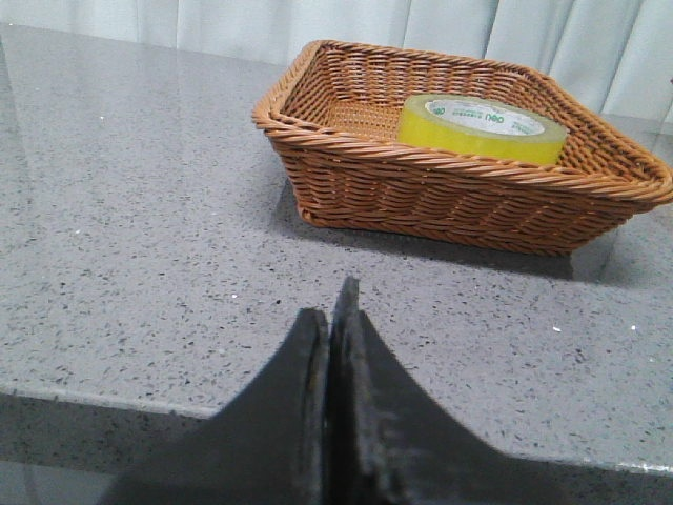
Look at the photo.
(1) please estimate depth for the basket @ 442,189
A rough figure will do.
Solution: About 11 inches
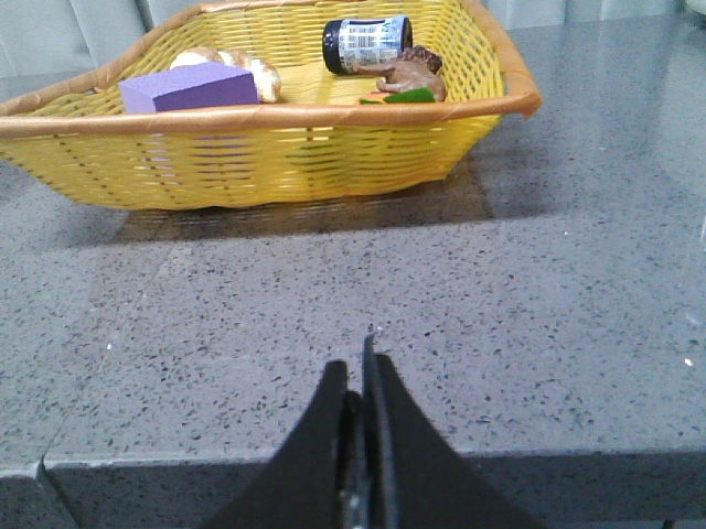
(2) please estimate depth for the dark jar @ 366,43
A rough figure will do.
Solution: About 20 inches
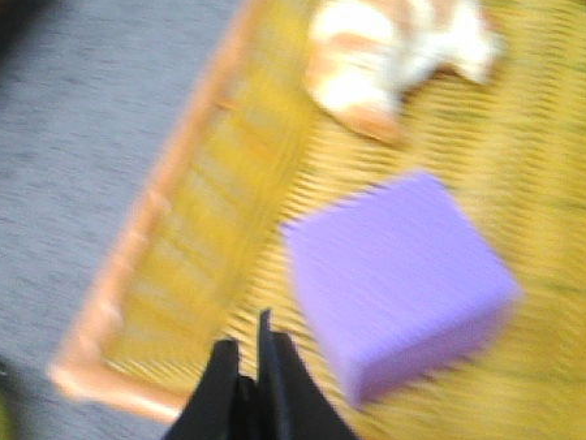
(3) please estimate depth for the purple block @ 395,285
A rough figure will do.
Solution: About 9 inches
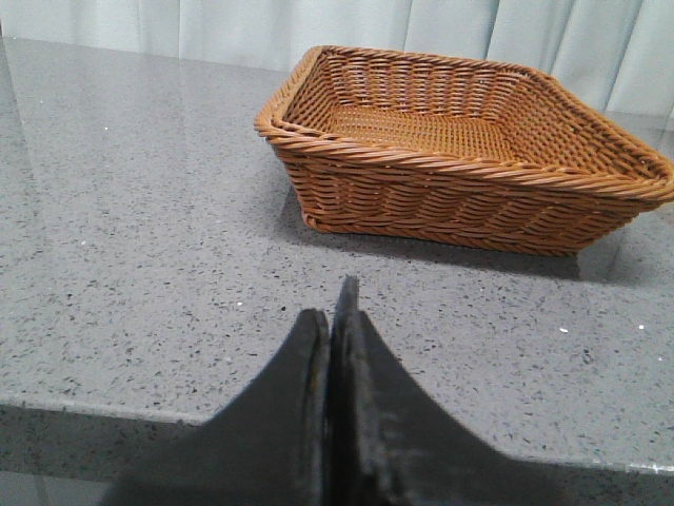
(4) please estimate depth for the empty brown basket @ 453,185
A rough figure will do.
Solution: About 11 inches
